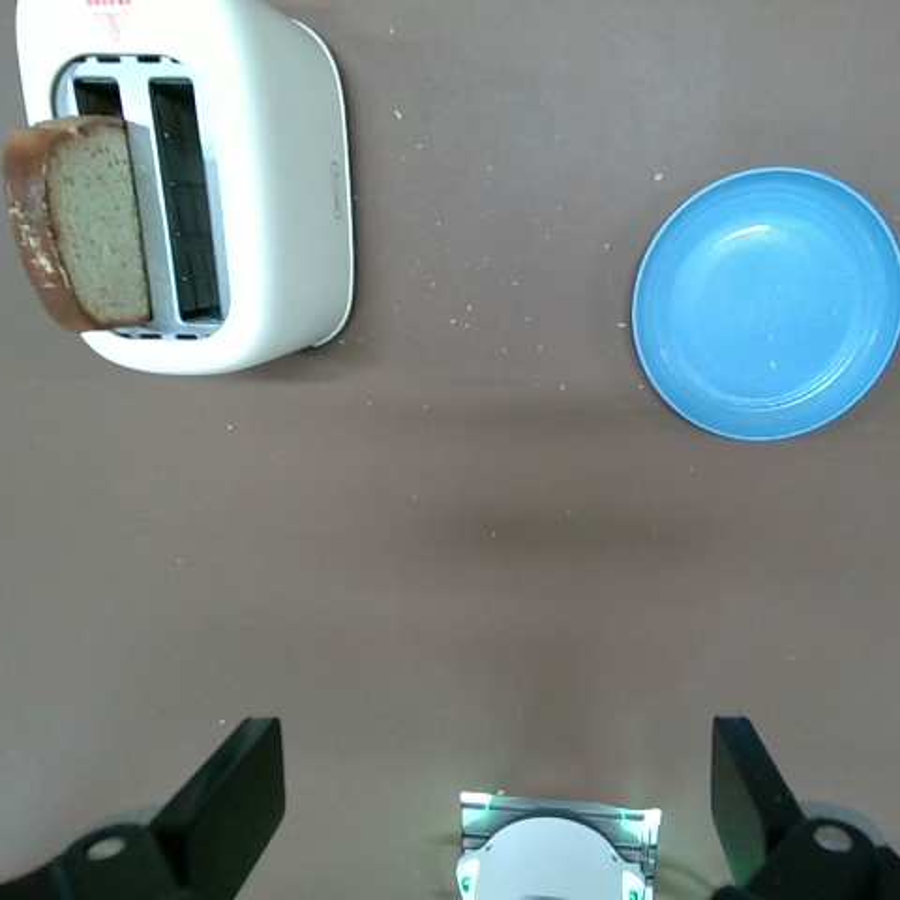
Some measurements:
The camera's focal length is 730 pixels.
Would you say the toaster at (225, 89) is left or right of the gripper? left
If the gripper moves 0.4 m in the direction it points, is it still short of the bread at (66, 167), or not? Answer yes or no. No
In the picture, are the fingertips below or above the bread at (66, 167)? Below
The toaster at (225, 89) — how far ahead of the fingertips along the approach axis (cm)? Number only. 24
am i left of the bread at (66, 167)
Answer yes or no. No
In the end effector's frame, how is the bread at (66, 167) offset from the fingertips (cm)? left: 22, up: 19, forward: 20
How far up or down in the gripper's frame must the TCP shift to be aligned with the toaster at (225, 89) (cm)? up: 24
